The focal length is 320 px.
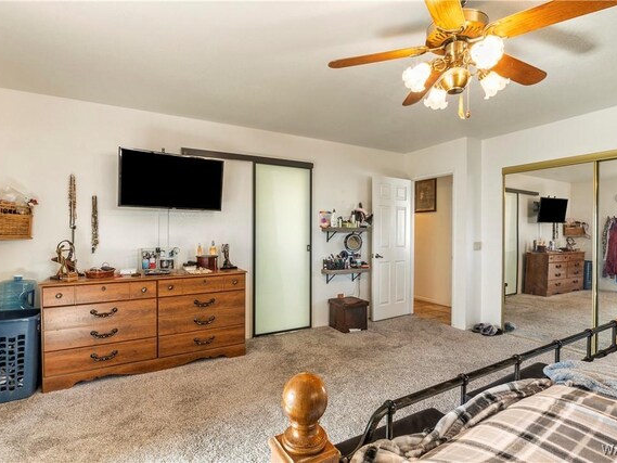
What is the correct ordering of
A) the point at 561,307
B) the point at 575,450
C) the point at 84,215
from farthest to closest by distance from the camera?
the point at 561,307
the point at 84,215
the point at 575,450

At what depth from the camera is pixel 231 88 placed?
272 cm

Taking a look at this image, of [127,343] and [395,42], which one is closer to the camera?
[395,42]

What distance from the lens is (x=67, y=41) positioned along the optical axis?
6.81 ft

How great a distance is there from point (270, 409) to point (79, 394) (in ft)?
4.76

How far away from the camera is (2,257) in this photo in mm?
2739

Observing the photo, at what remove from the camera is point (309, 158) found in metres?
4.15

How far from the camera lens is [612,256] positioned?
10.2ft

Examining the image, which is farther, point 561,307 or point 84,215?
point 561,307

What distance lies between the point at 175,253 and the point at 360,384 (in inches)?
86.3

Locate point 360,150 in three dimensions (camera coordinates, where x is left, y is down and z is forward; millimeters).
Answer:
(-738, -1144, 4543)

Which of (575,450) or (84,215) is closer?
(575,450)

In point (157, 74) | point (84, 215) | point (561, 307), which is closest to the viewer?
point (157, 74)

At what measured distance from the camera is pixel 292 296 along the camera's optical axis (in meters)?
4.02

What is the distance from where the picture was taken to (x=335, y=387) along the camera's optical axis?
251 cm

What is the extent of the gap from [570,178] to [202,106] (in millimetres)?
3858

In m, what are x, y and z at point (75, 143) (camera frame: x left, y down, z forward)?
(2.12, -0.80, 2.99)

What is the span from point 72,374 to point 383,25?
3278mm

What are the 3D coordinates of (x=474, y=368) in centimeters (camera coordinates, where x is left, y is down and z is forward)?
(-149, 122, 286)

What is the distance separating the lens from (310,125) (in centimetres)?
362

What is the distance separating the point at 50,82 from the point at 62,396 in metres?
2.42

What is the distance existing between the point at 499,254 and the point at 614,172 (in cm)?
138

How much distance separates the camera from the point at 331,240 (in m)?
4.30
